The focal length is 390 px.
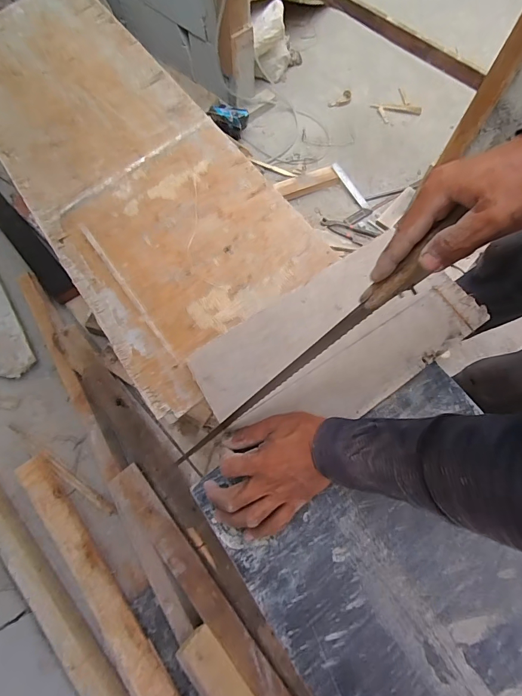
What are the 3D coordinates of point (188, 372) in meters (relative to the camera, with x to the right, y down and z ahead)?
(-0.093, 0.028, 0.524)

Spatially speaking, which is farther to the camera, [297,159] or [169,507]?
[297,159]

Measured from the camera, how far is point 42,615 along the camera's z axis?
0.898 metres

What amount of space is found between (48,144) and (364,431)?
2.183 ft

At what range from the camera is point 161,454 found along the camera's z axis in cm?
98.6

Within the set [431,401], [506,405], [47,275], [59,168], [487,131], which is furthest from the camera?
[47,275]

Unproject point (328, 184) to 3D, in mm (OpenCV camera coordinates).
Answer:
(242, -584, 1293)

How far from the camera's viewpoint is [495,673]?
0.417 m

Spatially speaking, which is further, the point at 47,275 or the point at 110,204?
the point at 47,275

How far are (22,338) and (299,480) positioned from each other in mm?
1016

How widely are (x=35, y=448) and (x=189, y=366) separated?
0.747 metres

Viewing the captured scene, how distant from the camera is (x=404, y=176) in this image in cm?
132.1

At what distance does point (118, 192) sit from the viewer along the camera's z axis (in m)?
0.588

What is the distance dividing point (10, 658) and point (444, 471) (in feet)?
2.852

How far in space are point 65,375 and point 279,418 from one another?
79.9cm

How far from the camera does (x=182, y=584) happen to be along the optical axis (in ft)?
2.943

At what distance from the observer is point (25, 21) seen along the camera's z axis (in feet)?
2.373

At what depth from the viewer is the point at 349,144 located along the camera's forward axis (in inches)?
53.75

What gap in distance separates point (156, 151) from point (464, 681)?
0.778 m

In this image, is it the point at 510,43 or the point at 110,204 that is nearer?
the point at 110,204

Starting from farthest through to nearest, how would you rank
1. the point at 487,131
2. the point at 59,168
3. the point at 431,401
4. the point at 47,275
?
the point at 47,275, the point at 487,131, the point at 59,168, the point at 431,401

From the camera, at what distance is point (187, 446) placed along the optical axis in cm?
104.5

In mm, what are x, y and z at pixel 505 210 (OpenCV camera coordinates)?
(172, -97, 250)
